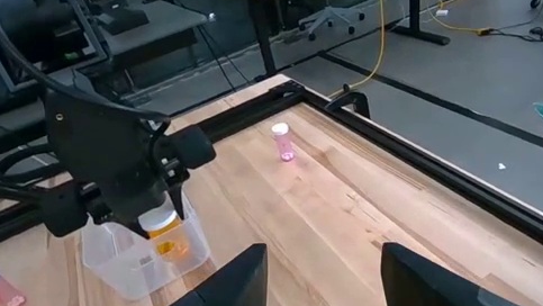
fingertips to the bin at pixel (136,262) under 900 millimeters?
yes
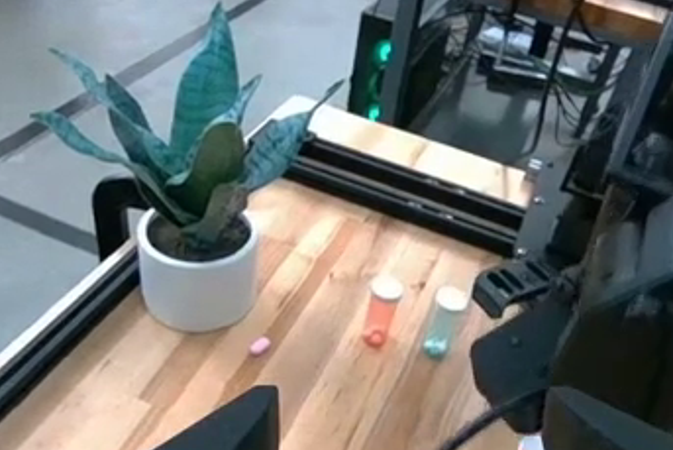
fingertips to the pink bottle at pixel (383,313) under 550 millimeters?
yes
